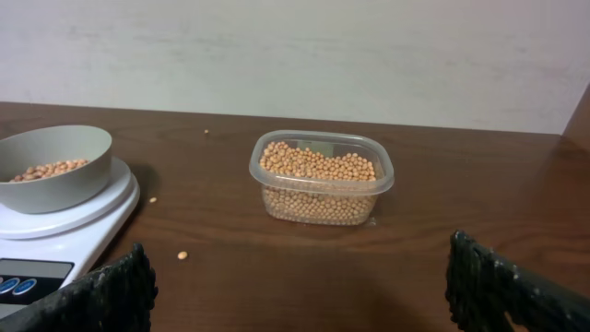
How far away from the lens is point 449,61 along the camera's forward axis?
0.554 metres

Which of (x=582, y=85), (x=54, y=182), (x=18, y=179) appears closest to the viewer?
(x=54, y=182)

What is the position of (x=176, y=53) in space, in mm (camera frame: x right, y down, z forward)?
(-216, -208, 556)

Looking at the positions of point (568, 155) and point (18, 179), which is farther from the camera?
point (568, 155)

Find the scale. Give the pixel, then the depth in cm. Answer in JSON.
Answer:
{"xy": [69, 226], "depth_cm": 28.5}

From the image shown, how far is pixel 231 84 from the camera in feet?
1.920

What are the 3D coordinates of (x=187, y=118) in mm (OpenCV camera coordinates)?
(-208, -91, 593)

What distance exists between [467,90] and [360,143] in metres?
0.342

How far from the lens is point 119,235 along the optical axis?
32.1 cm

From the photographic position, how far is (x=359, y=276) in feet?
0.963

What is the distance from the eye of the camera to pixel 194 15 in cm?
52.2

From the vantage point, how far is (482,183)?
0.448m

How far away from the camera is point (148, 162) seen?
0.448 m

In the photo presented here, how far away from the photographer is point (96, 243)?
0.929ft

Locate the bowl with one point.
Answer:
[55,171]

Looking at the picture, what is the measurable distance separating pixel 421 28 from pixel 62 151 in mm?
577

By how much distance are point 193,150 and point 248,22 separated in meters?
0.247

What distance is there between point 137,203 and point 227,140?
0.638 ft

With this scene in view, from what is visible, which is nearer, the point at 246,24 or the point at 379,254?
the point at 379,254
